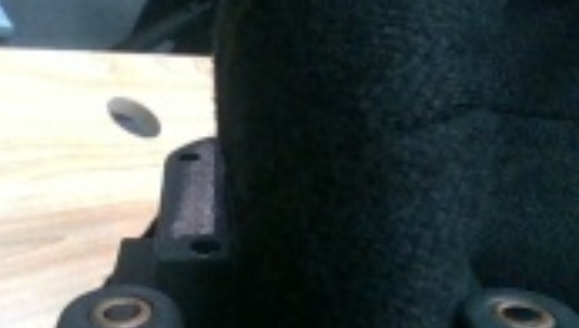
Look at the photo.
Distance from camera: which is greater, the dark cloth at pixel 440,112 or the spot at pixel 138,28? The spot at pixel 138,28
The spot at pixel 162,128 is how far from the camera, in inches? 24.0 inches
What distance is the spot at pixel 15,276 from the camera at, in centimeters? 40.4 centimeters
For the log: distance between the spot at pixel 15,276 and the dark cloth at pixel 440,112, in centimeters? 37.6 centimeters
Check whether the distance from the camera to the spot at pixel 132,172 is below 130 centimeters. Yes
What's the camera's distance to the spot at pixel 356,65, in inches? 3.1 inches
